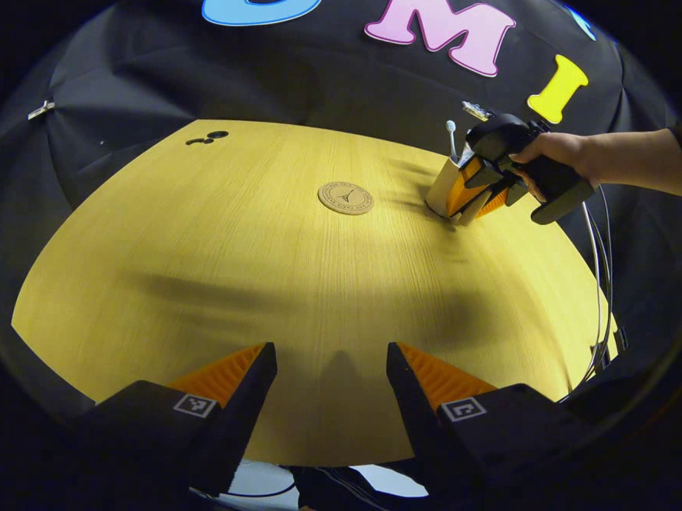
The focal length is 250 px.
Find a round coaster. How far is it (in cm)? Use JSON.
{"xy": [346, 197], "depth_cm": 38.3}
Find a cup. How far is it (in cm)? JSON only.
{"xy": [441, 187], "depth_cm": 37.9}
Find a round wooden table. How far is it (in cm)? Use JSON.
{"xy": [244, 265], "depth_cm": 25.4}
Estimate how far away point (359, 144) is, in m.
0.573
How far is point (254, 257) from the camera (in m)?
0.265
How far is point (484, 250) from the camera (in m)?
0.361
